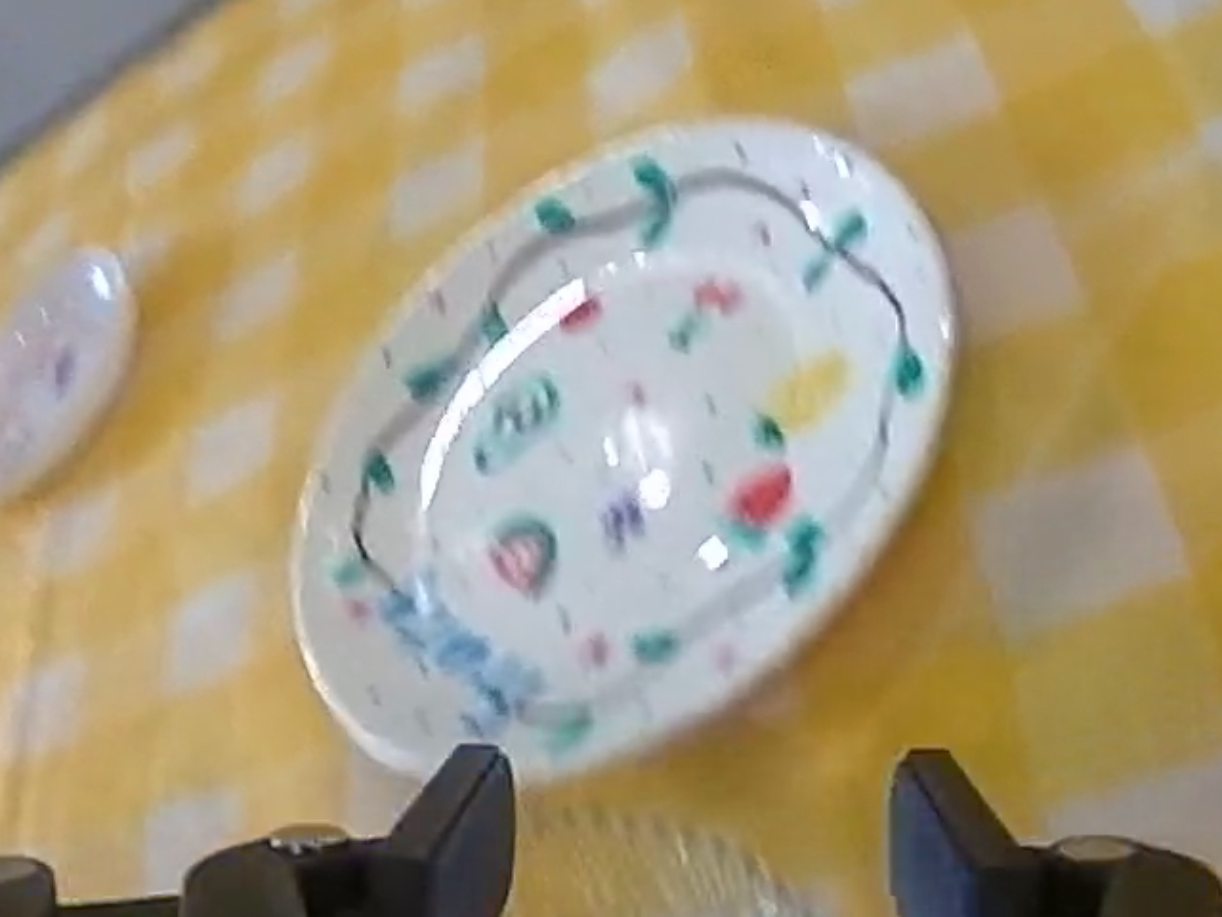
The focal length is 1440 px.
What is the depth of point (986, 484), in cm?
23.1
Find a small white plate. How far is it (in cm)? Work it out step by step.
Location: (636, 434)
Edges: (320, 690), (924, 217)
Span in the image = sqrt((924 - 320)^2 + (690 - 217)^2) = 767 px
Physical span: about 14.4 cm
Depth = focal length * physical span / span in the image = 1440 * 14.4 / 767 = 27.0 cm
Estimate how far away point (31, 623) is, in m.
0.360
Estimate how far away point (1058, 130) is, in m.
0.265
